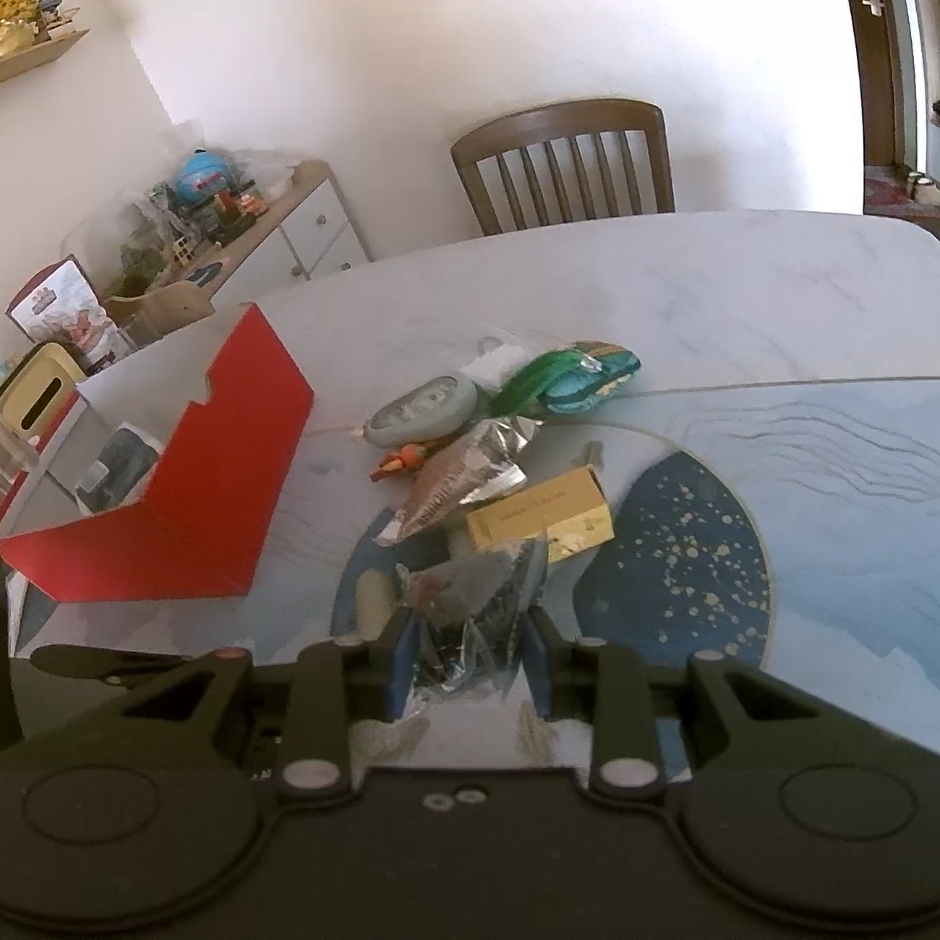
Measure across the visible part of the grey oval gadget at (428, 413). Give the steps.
Real size ≈ 8.0 cm
Opposite edges: (373, 444), (477, 387)
Apparent size = sqrt((477 - 373)^2 + (444 - 387)^2) = 119 px
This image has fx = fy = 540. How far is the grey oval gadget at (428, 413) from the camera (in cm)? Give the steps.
Distance from the camera = focal length * real size / apparent size = 540 * 8.0 / 119 = 36.3 cm
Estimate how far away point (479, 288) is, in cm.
49.5
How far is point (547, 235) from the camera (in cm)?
52.8
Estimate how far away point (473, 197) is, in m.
1.017
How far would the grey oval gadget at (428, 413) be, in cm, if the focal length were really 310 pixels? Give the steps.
Distance from the camera = focal length * real size / apparent size = 310 * 8.0 / 119 = 20.8 cm
